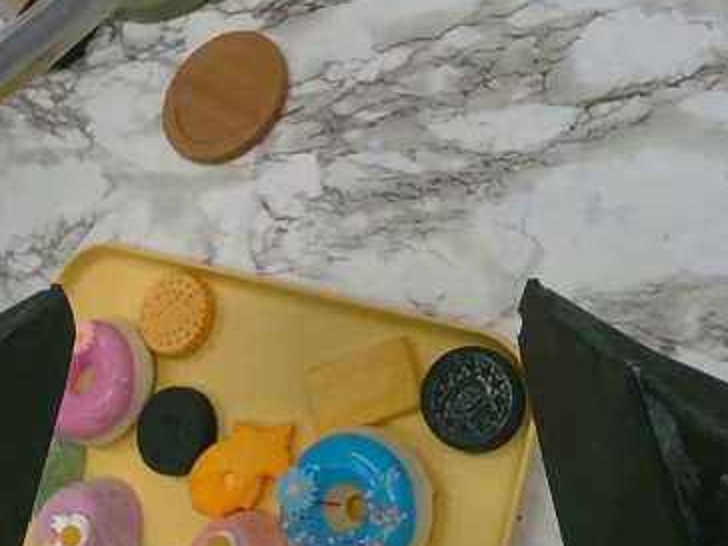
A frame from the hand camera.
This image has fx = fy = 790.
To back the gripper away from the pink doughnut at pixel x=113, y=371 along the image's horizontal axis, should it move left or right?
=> Right
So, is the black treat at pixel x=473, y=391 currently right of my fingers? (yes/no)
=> Yes
